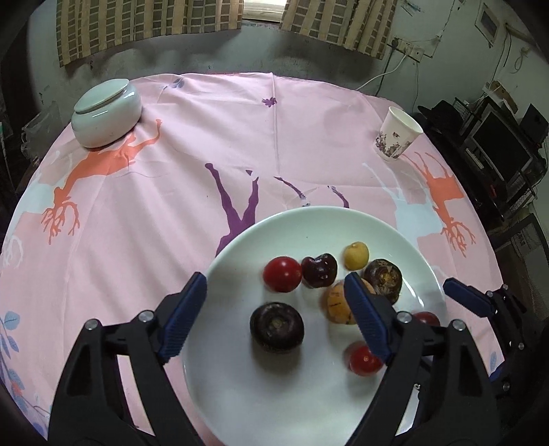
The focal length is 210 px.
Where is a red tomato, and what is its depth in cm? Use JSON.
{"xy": [281, 273], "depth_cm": 16.1}
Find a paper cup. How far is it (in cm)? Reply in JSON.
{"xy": [396, 137], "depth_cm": 28.8}
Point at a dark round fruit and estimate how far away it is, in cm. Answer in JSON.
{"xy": [276, 326], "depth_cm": 14.1}
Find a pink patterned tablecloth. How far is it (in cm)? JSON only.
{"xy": [171, 191], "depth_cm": 22.1}
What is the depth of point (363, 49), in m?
0.598
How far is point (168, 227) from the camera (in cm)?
19.5
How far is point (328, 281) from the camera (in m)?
0.171
